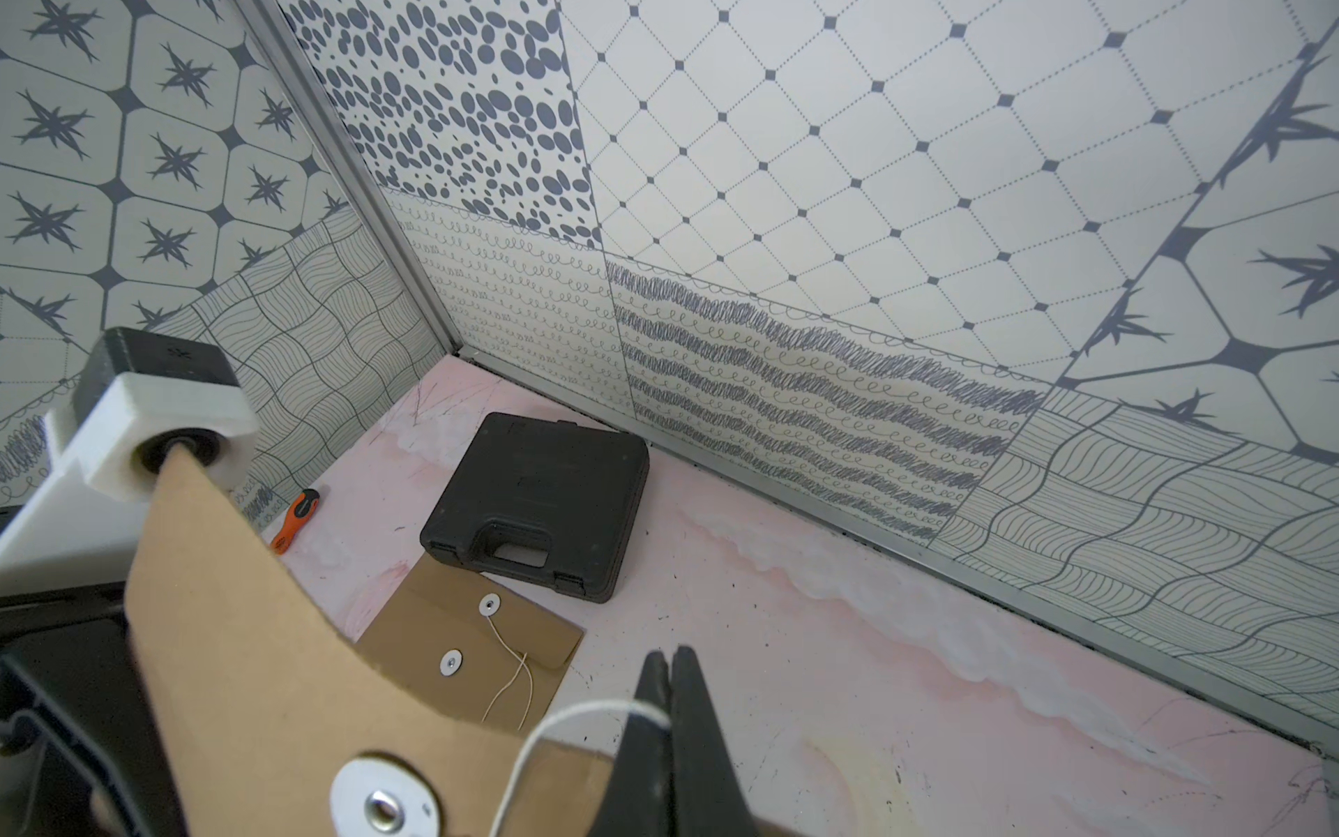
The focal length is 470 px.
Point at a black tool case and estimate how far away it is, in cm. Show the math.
Pixel: (536, 501)
Endpoints: (452, 476), (633, 523)
Apparent size = √((633 - 452)² + (523 - 476)²) = 187 px
Real size ≈ 23.6 cm
Distance from the camera = focal length · real size / apparent size = 470 · 23.6 / 187 = 59.3 cm
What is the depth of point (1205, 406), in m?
0.31
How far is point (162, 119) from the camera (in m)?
0.47
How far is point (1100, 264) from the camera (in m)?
0.29
